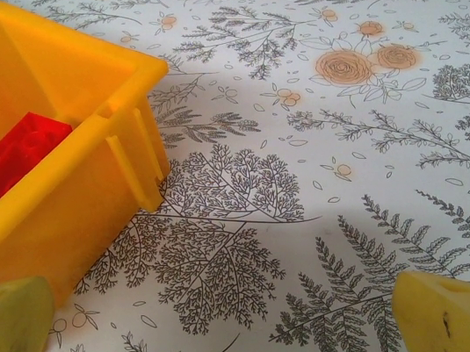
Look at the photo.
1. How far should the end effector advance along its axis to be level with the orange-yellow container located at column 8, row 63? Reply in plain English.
13 cm ahead.
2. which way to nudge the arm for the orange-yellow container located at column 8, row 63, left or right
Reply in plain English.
Should be left.
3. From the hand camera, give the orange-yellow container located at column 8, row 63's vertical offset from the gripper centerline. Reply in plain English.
Offset is 4 cm up.
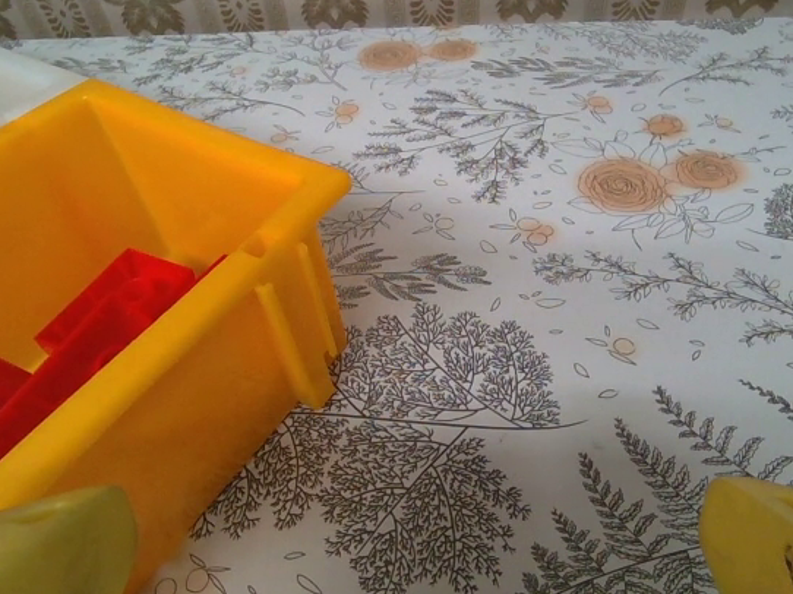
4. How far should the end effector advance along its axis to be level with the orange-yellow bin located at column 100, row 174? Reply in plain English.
14 cm ahead.
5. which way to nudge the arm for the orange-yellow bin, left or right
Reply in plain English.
Should be left.
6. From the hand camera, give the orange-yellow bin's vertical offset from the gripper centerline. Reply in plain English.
Offset is 2 cm up.
